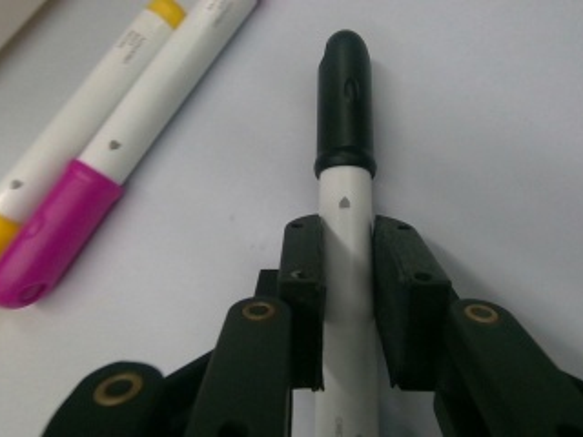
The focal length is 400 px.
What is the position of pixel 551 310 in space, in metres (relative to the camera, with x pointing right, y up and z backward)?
(0.070, -0.025, -0.104)

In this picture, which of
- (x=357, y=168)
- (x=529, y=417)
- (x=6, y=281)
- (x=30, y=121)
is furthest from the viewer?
(x=30, y=121)

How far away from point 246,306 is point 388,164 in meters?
0.07

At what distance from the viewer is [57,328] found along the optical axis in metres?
0.12

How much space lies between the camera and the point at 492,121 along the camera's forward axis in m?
0.12

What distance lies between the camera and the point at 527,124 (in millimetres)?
118

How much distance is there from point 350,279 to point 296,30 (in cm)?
9.7

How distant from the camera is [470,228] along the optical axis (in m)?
0.11

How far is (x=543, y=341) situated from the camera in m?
0.10

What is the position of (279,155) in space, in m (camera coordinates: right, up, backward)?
(-0.004, 0.020, -0.129)

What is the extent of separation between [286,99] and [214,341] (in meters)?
0.08

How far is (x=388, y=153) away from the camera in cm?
12.3

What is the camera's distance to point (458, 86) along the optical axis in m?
0.12

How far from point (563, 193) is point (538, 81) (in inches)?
1.49

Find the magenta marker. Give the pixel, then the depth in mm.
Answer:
(117, 150), 123 mm

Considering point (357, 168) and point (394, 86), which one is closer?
point (357, 168)

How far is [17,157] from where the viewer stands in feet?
0.47

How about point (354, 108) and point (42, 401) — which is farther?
point (42, 401)

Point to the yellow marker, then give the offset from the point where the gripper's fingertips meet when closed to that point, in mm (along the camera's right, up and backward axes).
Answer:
[31,186], offset (-93, 16, -12)
